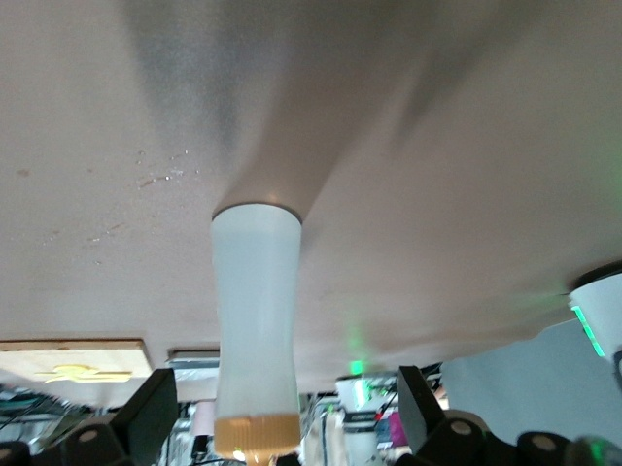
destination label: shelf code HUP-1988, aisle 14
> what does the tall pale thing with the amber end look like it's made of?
translucent plastic
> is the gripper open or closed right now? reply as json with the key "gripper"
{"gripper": "open"}
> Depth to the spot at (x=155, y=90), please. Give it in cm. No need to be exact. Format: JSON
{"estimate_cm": 18}
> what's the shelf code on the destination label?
HUP-1988
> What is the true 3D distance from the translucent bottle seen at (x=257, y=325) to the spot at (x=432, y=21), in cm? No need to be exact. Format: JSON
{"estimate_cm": 19}
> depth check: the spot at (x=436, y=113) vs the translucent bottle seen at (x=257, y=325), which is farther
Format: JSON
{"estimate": "translucent bottle seen at (x=257, y=325)"}
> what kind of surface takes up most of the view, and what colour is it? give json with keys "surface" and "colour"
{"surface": "tabletop", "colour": "light grey"}
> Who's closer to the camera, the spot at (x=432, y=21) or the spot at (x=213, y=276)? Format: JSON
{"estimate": "spot at (x=432, y=21)"}
